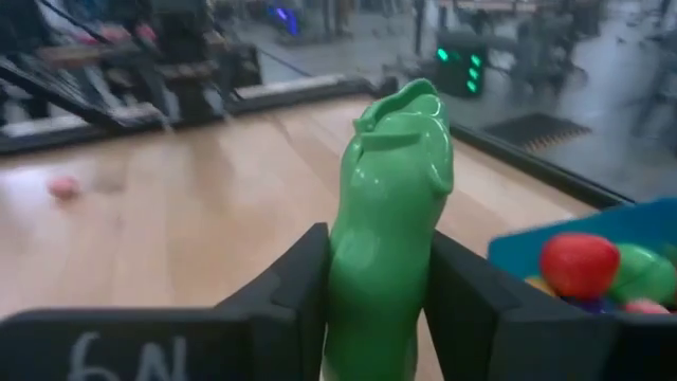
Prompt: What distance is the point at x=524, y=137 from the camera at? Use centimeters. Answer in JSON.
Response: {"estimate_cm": 255}

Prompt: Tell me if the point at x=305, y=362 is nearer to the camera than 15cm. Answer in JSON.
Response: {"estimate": true}

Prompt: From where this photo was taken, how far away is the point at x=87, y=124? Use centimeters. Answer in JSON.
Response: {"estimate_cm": 60}

